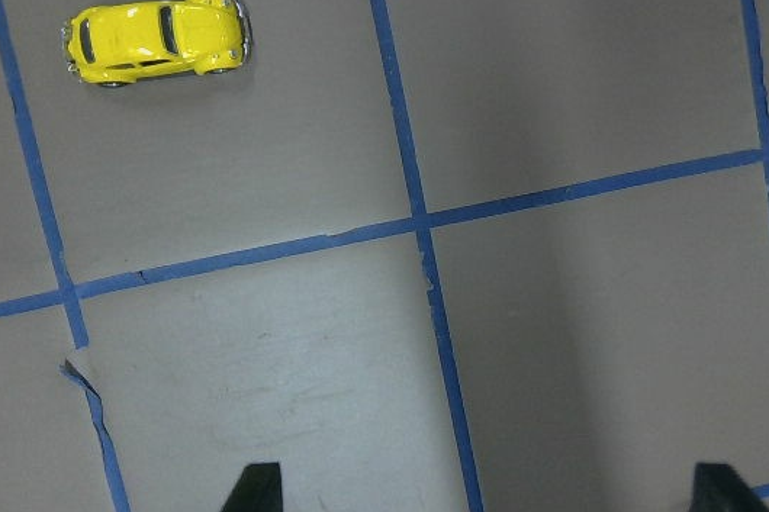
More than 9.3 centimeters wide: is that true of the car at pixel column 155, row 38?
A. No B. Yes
A
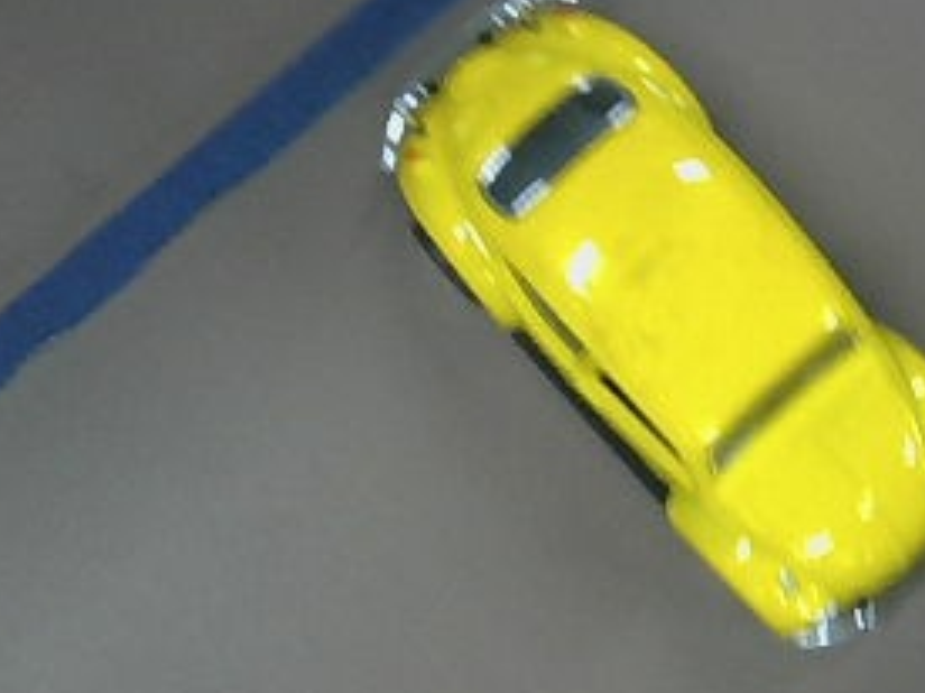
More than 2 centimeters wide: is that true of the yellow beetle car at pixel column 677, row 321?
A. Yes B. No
A
